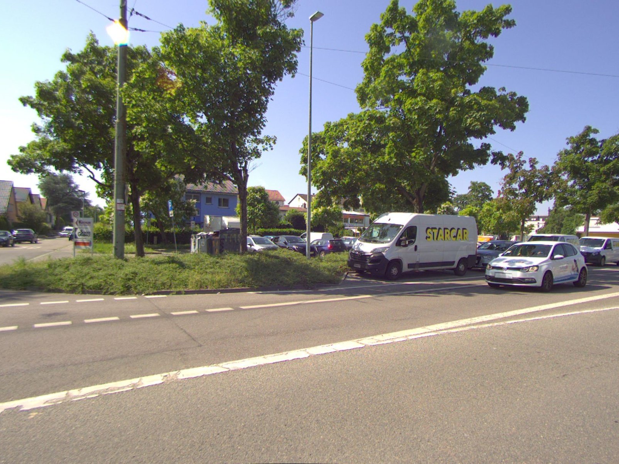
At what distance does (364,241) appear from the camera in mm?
14526

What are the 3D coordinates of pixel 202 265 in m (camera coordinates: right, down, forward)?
(-3.29, 1.00, 11.55)

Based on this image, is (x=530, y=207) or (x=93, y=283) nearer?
(x=93, y=283)

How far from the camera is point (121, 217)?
454 inches

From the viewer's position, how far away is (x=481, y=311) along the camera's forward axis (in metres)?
7.37

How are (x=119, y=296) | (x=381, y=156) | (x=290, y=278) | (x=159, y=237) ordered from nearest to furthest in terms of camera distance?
1. (x=119, y=296)
2. (x=290, y=278)
3. (x=381, y=156)
4. (x=159, y=237)

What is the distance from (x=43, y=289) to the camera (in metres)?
9.31

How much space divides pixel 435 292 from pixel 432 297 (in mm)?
968

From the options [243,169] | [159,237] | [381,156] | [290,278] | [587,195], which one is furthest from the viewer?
[159,237]

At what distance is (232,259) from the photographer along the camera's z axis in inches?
487

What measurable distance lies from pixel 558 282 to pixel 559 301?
464 cm

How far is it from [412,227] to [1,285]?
13.3 meters

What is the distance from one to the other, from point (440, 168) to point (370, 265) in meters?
10.3

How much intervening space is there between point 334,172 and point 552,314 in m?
13.7

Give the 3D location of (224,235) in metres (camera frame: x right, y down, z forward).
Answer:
(-4.55, 0.17, 20.28)

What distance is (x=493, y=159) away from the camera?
67.0 feet

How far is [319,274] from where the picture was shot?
12.4 meters

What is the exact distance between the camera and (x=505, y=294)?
9839mm

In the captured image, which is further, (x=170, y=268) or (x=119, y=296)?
(x=170, y=268)

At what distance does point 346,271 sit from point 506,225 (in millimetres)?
68509

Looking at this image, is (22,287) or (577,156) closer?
(22,287)

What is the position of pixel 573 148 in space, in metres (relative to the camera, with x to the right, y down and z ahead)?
(21.71, -6.63, 32.42)

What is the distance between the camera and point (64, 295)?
8581mm
